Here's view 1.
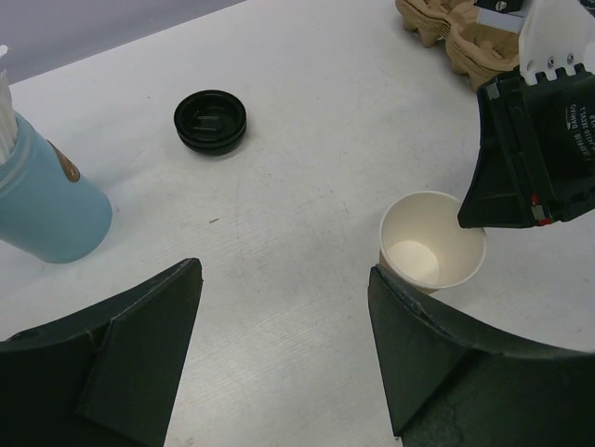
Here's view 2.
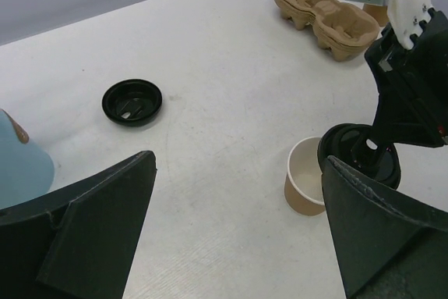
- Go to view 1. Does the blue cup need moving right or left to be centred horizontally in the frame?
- right
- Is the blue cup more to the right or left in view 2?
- left
